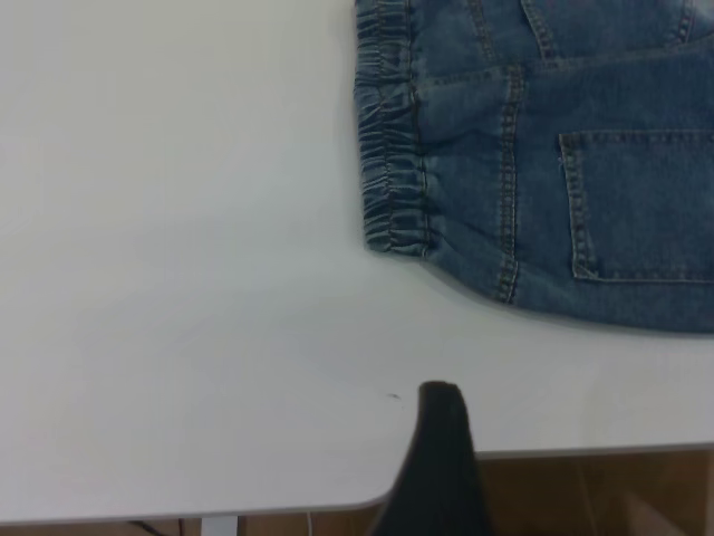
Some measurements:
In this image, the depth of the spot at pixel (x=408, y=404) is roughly 433 millimeters.
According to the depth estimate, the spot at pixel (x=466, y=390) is 433 millimeters from the camera.
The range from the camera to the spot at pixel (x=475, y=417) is 424 millimeters.
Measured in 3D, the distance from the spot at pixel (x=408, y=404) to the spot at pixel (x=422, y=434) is 333 millimeters.
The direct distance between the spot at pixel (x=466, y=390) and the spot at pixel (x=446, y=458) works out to 343 millimeters.
